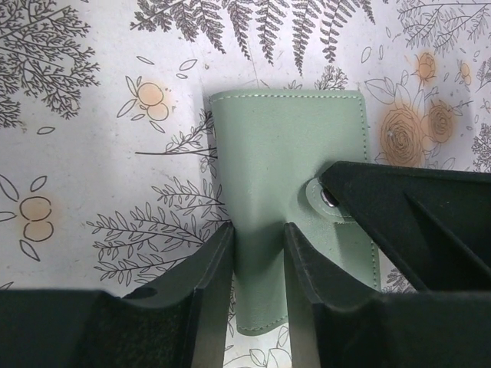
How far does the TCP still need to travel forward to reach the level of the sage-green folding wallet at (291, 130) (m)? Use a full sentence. The forward distance from the fingertips along the gripper's pointing direction to the sage-green folding wallet at (291, 130) is 0.032 meters.
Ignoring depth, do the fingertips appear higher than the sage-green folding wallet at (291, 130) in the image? Nope.
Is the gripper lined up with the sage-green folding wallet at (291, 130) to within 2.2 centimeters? nope
